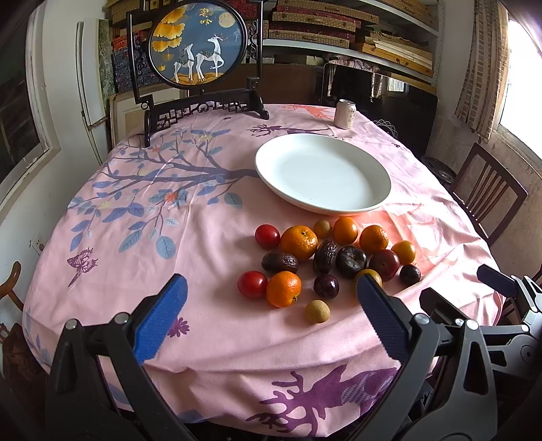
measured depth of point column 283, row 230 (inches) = 11
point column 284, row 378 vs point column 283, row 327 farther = point column 283, row 327
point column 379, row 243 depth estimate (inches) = 10
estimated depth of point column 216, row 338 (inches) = 7
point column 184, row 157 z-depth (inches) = 17
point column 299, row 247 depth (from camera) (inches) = 9
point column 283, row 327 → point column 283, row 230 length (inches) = 5
